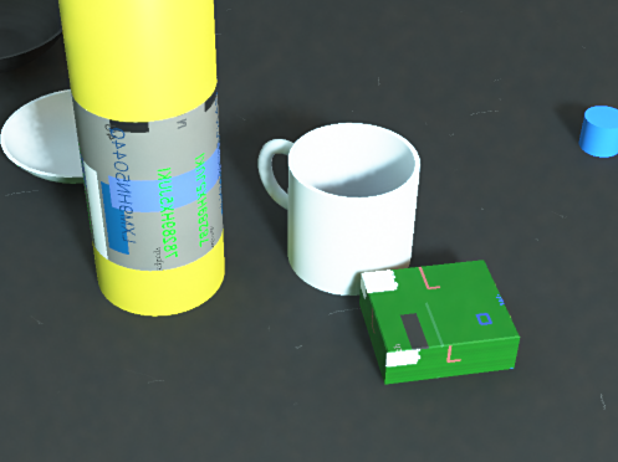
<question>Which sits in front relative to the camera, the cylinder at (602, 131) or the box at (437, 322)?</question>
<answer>box</answer>
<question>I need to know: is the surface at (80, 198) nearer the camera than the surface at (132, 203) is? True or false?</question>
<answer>false</answer>
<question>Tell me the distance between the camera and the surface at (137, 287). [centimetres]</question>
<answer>70.2</answer>
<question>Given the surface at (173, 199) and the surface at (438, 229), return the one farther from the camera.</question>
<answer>surface at (438, 229)</answer>
